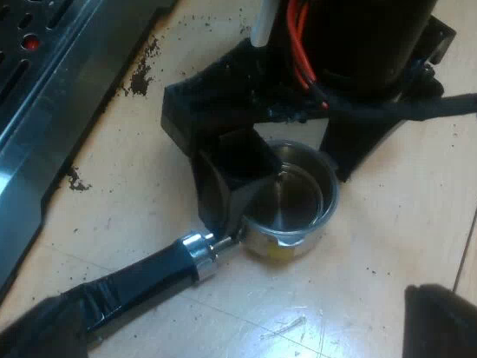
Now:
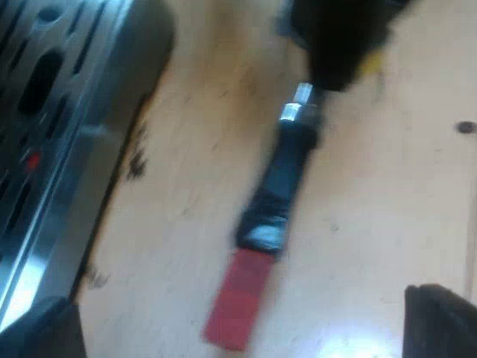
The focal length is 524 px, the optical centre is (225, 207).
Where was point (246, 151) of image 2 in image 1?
hidden
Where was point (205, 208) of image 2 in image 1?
hidden
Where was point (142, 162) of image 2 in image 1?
[146, 80]
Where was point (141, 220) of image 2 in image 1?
[134, 139]
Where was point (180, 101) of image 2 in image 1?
[199, 25]
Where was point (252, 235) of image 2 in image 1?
moved
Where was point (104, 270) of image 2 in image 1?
[85, 182]
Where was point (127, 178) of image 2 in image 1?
[127, 93]
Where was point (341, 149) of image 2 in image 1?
hidden
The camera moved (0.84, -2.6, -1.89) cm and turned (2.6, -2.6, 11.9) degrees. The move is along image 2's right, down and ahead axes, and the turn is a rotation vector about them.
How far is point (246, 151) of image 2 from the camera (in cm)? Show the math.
In image 1: hidden, so can't triangulate
Depth ≈ 37.3 cm
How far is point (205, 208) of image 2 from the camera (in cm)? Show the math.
In image 1: hidden, so can't triangulate
Depth ≈ 35.9 cm
